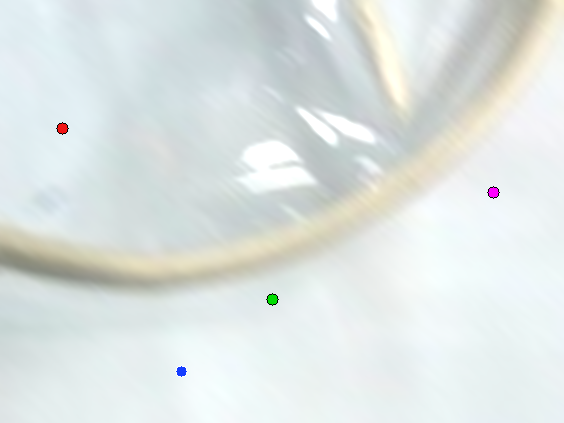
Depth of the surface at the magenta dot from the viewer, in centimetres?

34.4

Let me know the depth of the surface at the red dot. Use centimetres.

32.5

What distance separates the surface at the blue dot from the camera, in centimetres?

30.5

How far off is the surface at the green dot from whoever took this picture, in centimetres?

31.8

